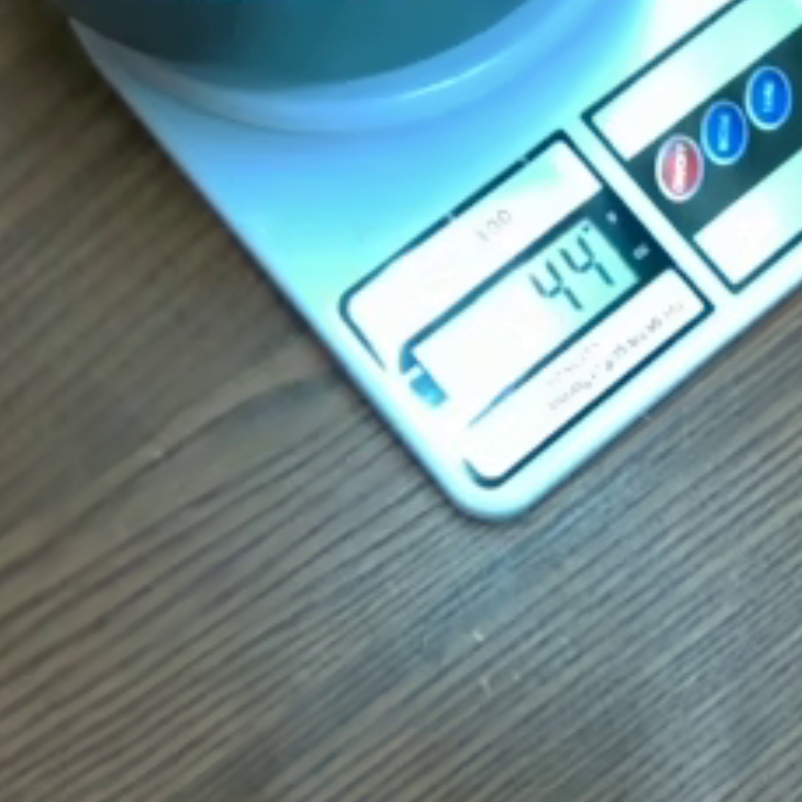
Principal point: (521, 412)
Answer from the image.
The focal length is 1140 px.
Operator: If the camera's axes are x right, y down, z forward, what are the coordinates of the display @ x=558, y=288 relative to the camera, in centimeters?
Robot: (0.9, -2.8, 25.9)
